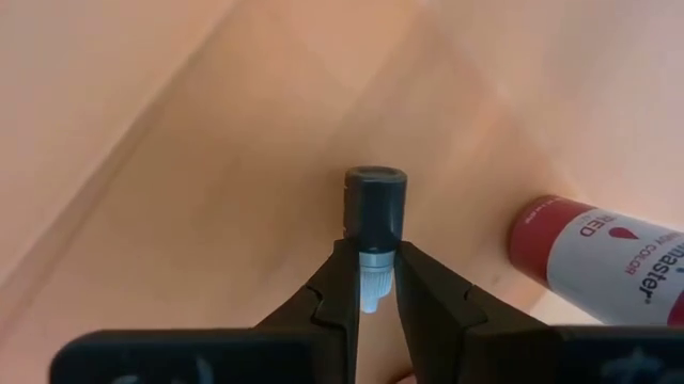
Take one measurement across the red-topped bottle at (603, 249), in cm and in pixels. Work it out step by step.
Physical span ≈ 3.3 cm
Endpoints: (586, 311), (615, 212)
Span in pixels = √((615 − 586)² + (311 − 212)²) = 103 px
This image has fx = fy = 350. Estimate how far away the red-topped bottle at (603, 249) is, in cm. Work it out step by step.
Distance from the camera = focal length × physical span ÷ span in pixels = 350 × 3.3 ÷ 103 = 11.2 cm
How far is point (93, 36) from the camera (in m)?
0.081
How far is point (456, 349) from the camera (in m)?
0.062
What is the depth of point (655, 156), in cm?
14.8
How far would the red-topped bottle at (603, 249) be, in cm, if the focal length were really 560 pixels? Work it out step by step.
Distance from the camera = focal length × physical span ÷ span in pixels = 560 × 3.3 ÷ 103 = 17.9 cm
